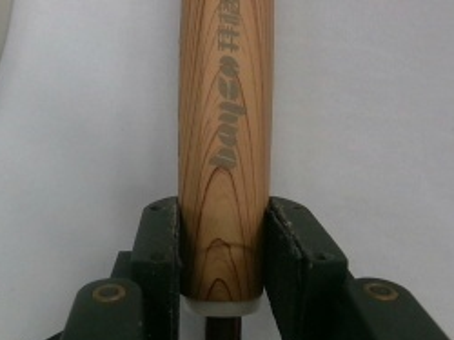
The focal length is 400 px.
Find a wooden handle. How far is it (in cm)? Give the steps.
Location: (226, 31)
Edges: (180, 150), (267, 152)
Size in the image = √((267 − 180)² + (152 − 150)²) = 87 px
True size ≈ 1.9 cm
Distance = focal length × true size / size in the image = 400 × 1.9 / 87 = 8.7 cm
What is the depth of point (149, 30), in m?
0.116
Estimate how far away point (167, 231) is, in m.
0.081
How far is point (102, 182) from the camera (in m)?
0.121
